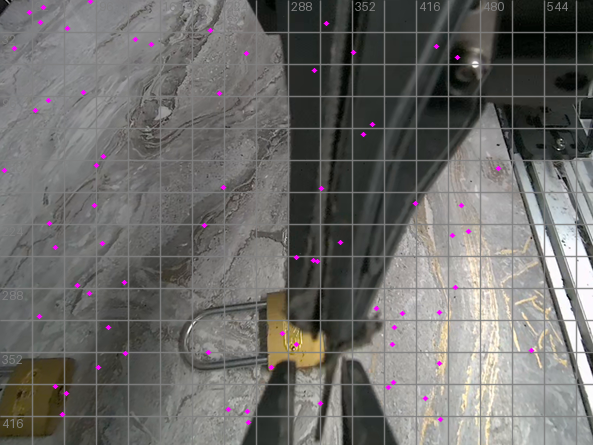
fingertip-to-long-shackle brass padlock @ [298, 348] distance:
8.1 inches.
